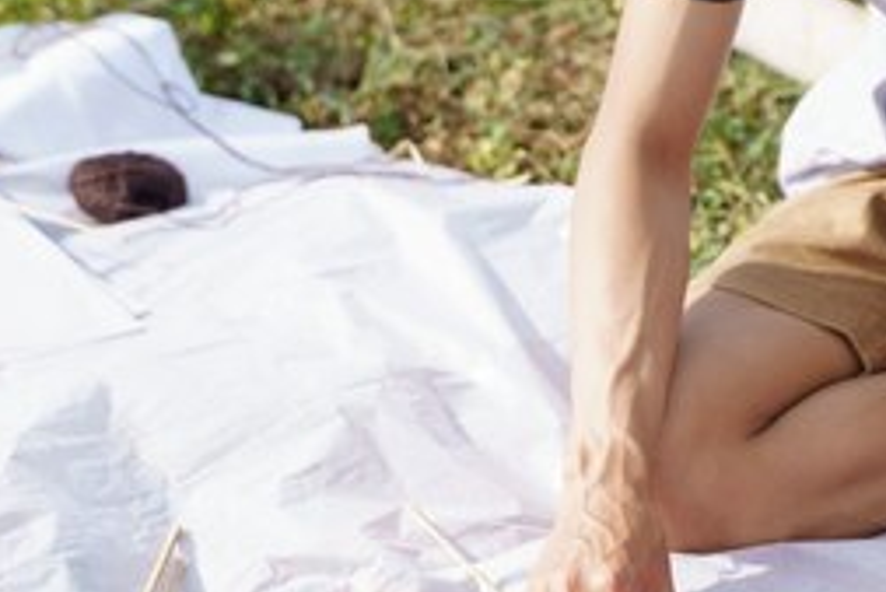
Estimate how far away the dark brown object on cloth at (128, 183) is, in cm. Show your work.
Edges: (70, 197), (185, 175)
True size ~ 14.9 cm
Size in pixels = sqrt((185 - 70)**2 + (197 - 175)**2) = 117 px
Focal length ~ 2480 px
Depth = focal length * true size / size in pixels = 2480 * 14.9 / 117 = 315.8 cm
